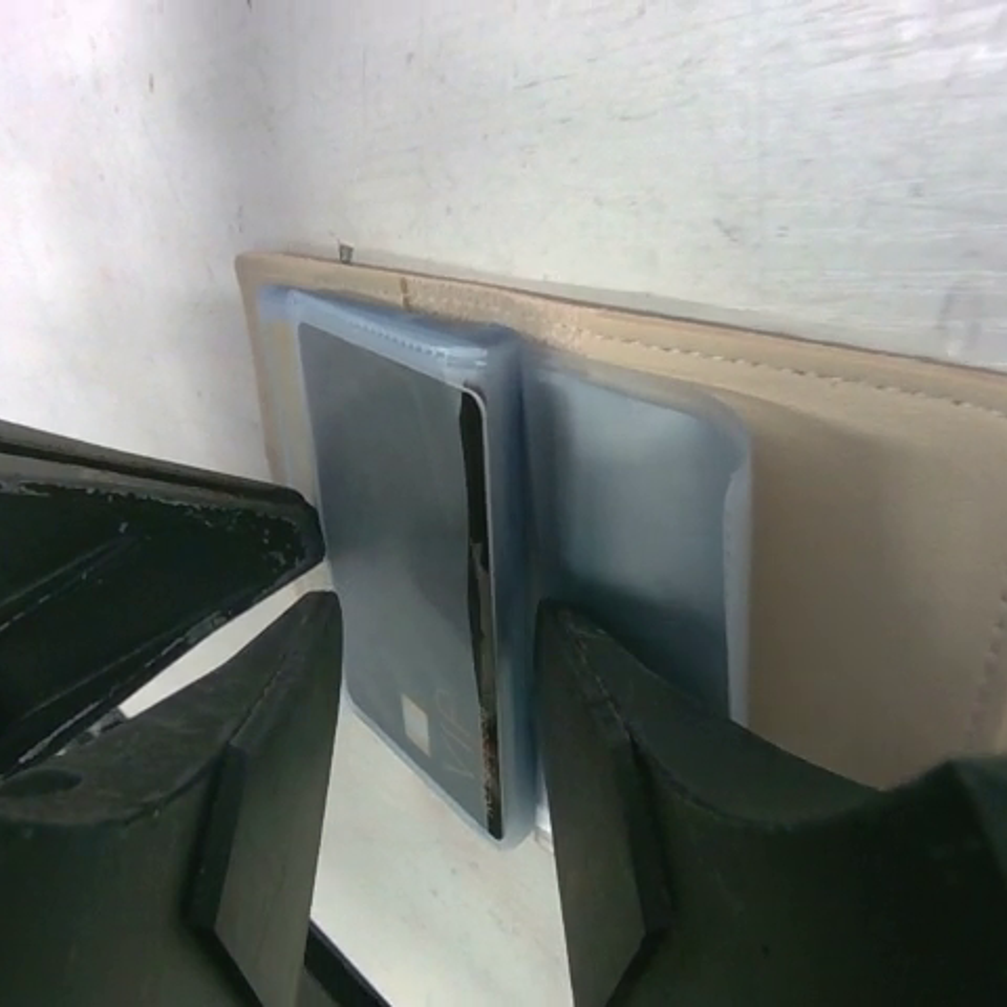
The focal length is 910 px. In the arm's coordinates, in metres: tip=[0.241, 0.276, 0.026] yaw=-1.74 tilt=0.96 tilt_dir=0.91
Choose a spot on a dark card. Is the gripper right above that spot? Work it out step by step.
Dark card: pixel (401, 525)
Where the gripper would land: (465, 600)
Gap right in the picture: about -0.018 m
Gap up in the picture: about 0.006 m
Picture right, in the arm's axes = (cos(yaw), sin(yaw)) = (cos(-1.74), sin(-1.74)) = (-0.168, -0.986)
Picture up, in the arm's axes = (-sin(yaw), cos(yaw)) = (0.986, -0.168)
Move = gap right * picture right + gap up * picture up = -0.018 * (-0.168, -0.986) + 0.006 * (0.986, -0.168) = (0.009, 0.017) m
Goal = tip + move = (0.241, 0.276) + (0.009, 0.017) = (0.250, 0.293) m
Distance to move = sqrt(0.009^2 + 0.017^2) = 0.019 m
Lined up (within 0.02 m)? 0.019 < 0.02, so yes
